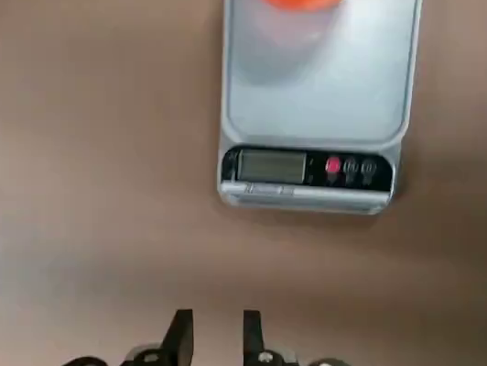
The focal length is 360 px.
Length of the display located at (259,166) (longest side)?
54 millimeters
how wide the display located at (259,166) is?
25 millimeters
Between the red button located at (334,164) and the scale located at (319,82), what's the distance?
66 millimeters
